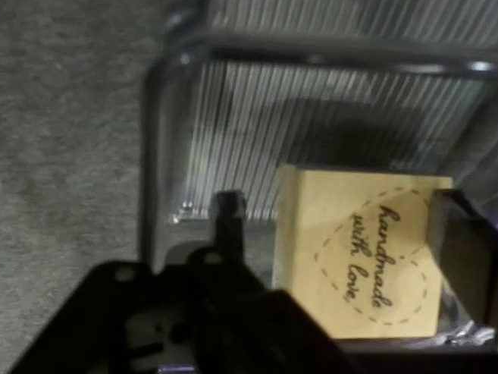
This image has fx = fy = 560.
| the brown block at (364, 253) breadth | 0.047 meters. |
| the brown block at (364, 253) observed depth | 0.158 meters. |
